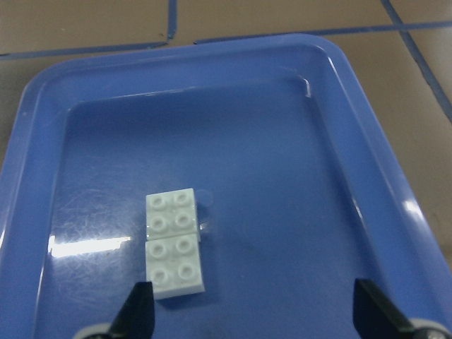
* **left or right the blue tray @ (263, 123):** right
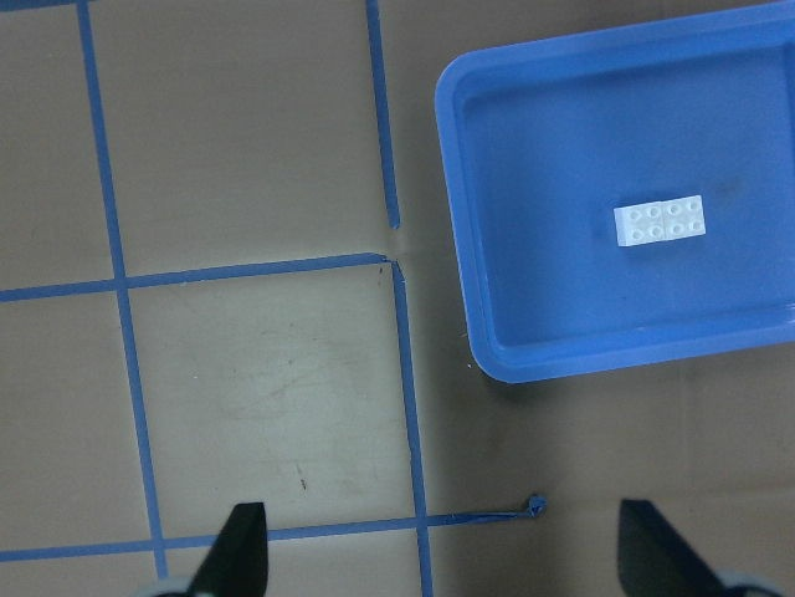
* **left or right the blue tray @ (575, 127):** right
